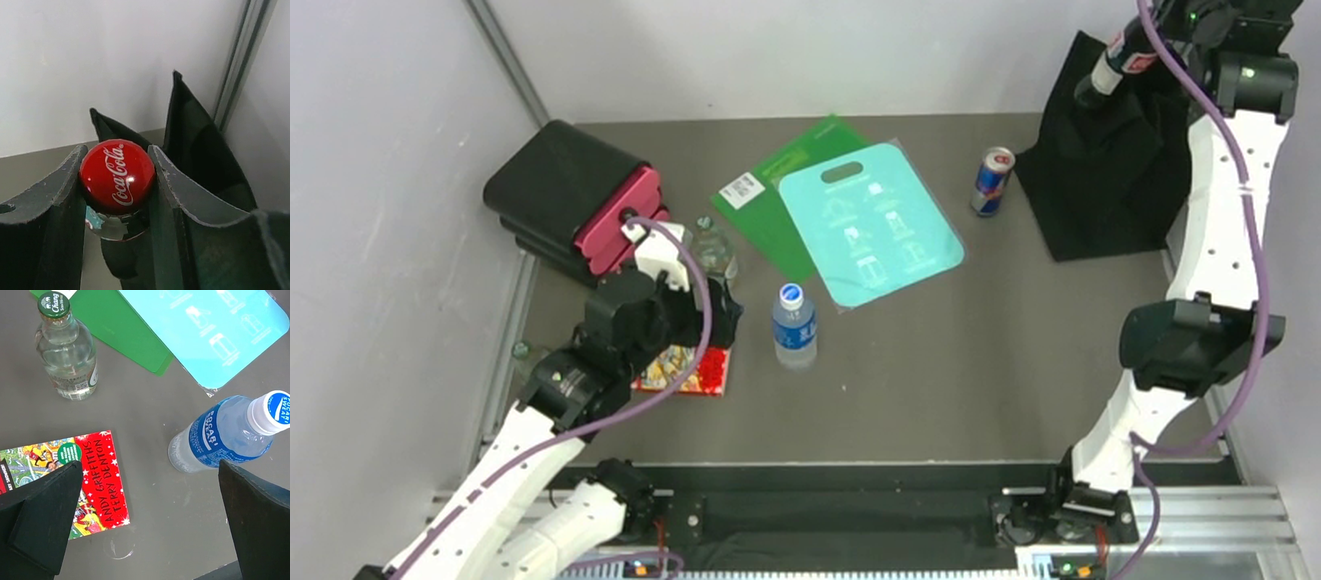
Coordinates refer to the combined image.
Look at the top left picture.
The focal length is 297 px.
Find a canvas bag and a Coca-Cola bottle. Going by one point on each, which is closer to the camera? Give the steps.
Canvas bag: pixel (195, 147), depth ≈ 37.4 cm
Coca-Cola bottle: pixel (118, 180), depth ≈ 9.8 cm
Comparison: 9.8 < 37.4
Closer to the camera: Coca-Cola bottle
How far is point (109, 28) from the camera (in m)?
0.395
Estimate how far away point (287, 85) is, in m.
0.380
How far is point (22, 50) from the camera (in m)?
0.402
